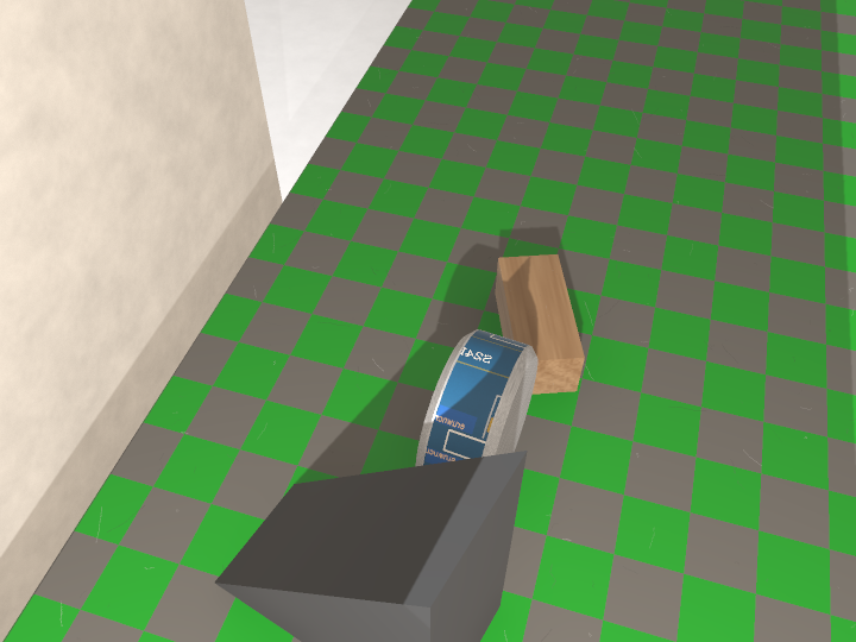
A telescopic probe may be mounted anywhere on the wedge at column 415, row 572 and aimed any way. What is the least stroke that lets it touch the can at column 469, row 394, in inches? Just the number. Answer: 0.6
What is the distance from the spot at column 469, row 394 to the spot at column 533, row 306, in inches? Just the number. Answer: 4.6
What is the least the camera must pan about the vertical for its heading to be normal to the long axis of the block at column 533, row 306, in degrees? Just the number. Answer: 85
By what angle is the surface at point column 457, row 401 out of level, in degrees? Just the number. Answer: 26
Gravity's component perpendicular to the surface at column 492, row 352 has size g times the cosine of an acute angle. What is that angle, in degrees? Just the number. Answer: 16
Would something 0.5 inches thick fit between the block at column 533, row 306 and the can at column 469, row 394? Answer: no
